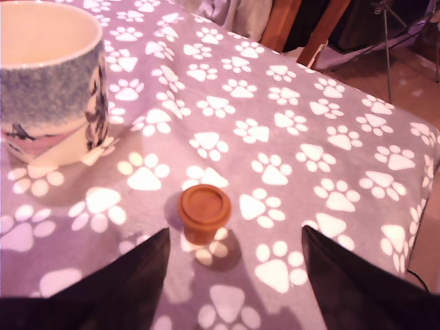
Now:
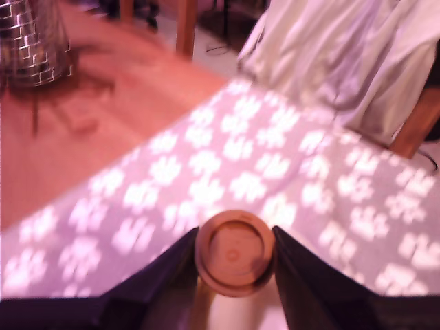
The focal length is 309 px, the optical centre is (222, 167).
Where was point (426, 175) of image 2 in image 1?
[261, 46]
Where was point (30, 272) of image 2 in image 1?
out of view
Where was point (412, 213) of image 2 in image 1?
[242, 67]
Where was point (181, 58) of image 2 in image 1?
out of view
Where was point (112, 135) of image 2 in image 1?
out of view
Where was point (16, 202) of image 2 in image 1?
out of view
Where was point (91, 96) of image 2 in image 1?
out of view
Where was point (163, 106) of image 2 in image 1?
out of view
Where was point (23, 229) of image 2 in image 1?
out of view
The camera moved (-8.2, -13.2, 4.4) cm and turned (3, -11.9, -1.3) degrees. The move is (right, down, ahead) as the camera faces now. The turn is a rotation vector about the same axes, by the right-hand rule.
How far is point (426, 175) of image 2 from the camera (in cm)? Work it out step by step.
Same point in image 1: (261, 46)
Lens distortion: small
Without the rotation = (261, 46) rotated by (-3, 11.9, 1.3) degrees = (330, 60)
Disparity in y = 60 - 175 = -115 px
Pixels from centre = 60 - 167 = -107 px
Depth = (focal length * move down - pixels from centre * move ahead) / disparity = (309 * (-13.2) - (-107) * 4.4) / (-115) = (-4078.8 - (-470.8)) / (-115) = -3608 / (-115) = 31.4 cm
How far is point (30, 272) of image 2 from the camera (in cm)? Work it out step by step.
Same point in image 1: out of view, so can't triangulate
Depth ≈ 24.2 cm
